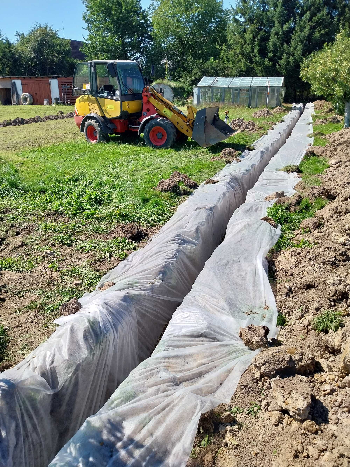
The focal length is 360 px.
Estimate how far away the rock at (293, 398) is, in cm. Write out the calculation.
Endpoints: (297, 376), (297, 420)
True size: about 30.6 cm
Apparent size = 420 - 376 = 44 px
Distance from the camera = focal length * true size / apparent size = 360 * 30.6 / 44 = 250.4 cm
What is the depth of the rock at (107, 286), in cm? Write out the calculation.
Endpoints: (98, 290), (113, 281)
True size: about 19.0 cm
Apparent size = sqrt((113 - 98)^2 + (290 - 281)^2) = 17 px
Distance from the camera = focal length * true size / apparent size = 360 * 19.0 / 17 = 402.4 cm
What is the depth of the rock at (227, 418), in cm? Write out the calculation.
Endpoints: (220, 418), (234, 418)
True size: about 10.1 cm
Apparent size = 234 - 220 = 14 px
Distance from the camera = focal length * true size / apparent size = 360 * 10.1 / 14 = 259.7 cm
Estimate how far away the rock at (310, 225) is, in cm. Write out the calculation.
Endpoints: (300, 224), (321, 224)
True size: about 31.7 cm
Apparent size = 321 - 300 = 21 px
Distance from the camera = focal length * true size / apparent size = 360 * 31.7 / 21 = 543.4 cm
